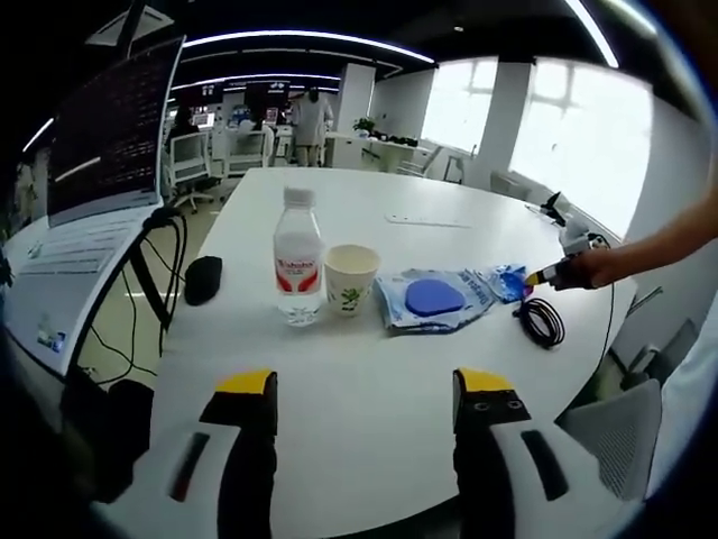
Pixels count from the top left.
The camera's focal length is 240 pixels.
Question: In this photo, does point column 393, row 128 lie less than 9 feet from the point the shot was taken from?
Answer: No

Question: Is point column 433, row 128 farther from the camera than point column 414, row 136, or is it the other way around?
Answer: Point column 414, row 136

Question: Which lies at the greater depth: point column 425, row 116 or point column 238, row 158?
Answer: Point column 425, row 116

Question: Length of the straight line joining point column 425, row 116 and point column 238, row 158 in feet? A rough figure will do. Don't use digits.
Answer: Twelve feet

